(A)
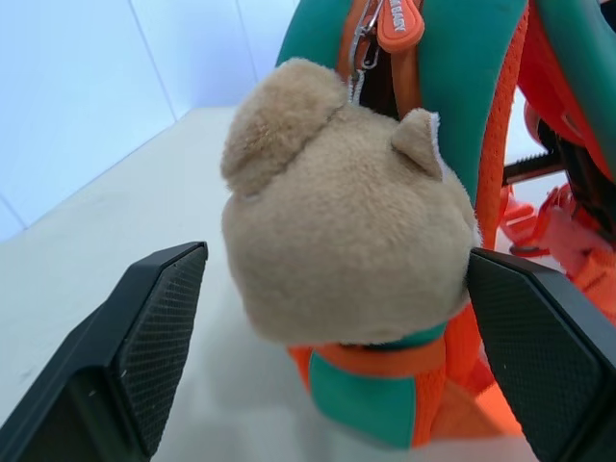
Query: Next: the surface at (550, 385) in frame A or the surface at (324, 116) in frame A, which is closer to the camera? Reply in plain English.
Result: The surface at (550, 385) in frame A is nearer.
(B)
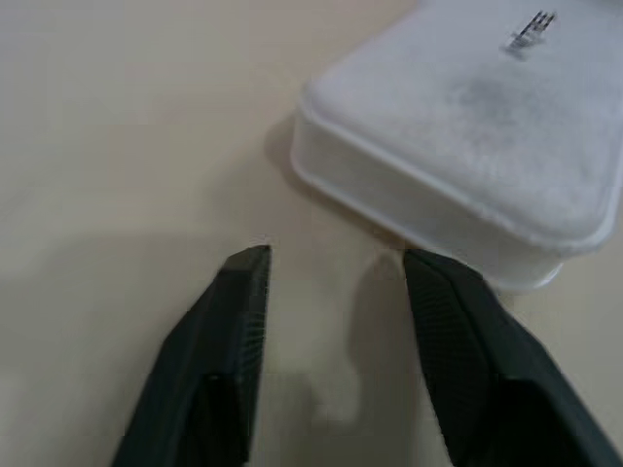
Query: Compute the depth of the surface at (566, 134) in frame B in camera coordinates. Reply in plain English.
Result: About 4.0 inches.
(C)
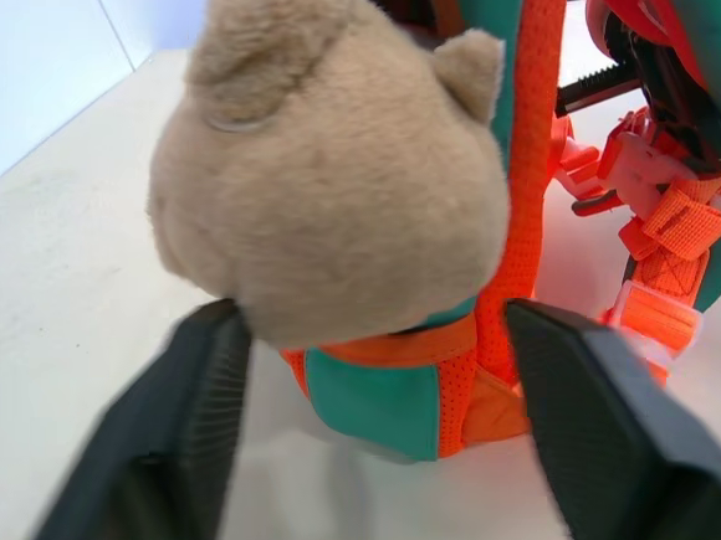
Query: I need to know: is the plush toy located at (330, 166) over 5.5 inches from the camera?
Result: no
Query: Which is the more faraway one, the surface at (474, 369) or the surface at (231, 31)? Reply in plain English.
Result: It's the surface at (474, 369).
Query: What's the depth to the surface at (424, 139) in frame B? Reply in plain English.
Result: It's roughly 3.9 inches from the lens.
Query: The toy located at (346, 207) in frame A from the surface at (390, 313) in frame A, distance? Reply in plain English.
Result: My estimate is 1.1 inches.
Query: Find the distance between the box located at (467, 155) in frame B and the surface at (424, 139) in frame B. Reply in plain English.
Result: Somewhere around 0.5 inches.
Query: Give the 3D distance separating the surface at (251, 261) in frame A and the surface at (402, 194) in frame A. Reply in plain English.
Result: Looks like 1.6 inches.
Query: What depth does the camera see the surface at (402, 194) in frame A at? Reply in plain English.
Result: Its depth is about 3.6 inches.
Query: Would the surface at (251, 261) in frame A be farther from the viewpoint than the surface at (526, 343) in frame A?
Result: yes
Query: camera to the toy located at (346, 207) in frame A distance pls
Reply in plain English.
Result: It's 3.6 inches away.
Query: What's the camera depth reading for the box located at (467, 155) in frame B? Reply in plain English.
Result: 3.6 inches or so.
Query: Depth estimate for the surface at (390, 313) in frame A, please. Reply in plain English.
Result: Maybe 3.7 inches.
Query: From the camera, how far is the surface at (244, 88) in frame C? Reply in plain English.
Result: It's 3.5 inches away.
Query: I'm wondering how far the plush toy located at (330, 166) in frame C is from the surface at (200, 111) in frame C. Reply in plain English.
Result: About 1.1 inches.
